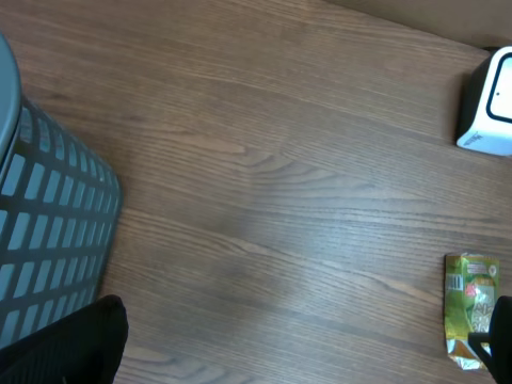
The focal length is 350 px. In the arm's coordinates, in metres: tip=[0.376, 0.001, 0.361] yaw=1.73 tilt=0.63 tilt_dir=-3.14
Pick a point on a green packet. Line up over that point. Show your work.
Green packet: at (473, 270)
Spot straight below the gripper: (271, 265)
Offset right in the picture ≈ 0.262 m
Offset up in the picture ≈ -0.006 m
Picture right, in the arm's axes = (cos(yaw), sin(yaw)) = (cos(1.73), sin(1.73)) = (-0.159, 0.987)
Picture up, in the arm's axes = (-sin(yaw), cos(yaw)) = (-0.987, -0.159)
Move = offset right * picture right + offset up * picture up = 0.262 * (-0.159, 0.987) + (-0.006) * (-0.987, -0.159) = (-0.036, 0.260) m
Goal = tip + move = (0.376, 0.001) + (-0.036, 0.260) = (0.340, 0.261) m
Length of the move = sqrt((-0.036)^2 + 0.260^2) = 0.262 m
Lined up to begin with (within 0.02 m)? 0.262 >= 0.02, so no
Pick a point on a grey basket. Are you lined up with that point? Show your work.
Grey basket: at (41, 196)
Spot straight below the gripper: (271, 265)
Offset right in the picture ≈ -0.175 m
Offset up in the picture ≈ 0.056 m
Picture right, in the arm's axes = (cos(yaw), sin(yaw)) = (cos(1.73), sin(1.73)) = (-0.159, 0.987)
Picture up, in the arm's axes = (-sin(yaw), cos(yaw)) = (-0.987, -0.159)
Move = offset right * picture right + offset up * picture up = -0.175 * (-0.159, 0.987) + 0.056 * (-0.987, -0.159) = (-0.027, -0.182) m
Goal = tip + move = (0.376, 0.001) + (-0.027, -0.182) = (0.349, -0.181) m
Length of the move = sqrt((-0.027)^2 + (-0.182)^2) = 0.184 m
Lined up (within 0.02 m)? 0.184 >= 0.02, so no
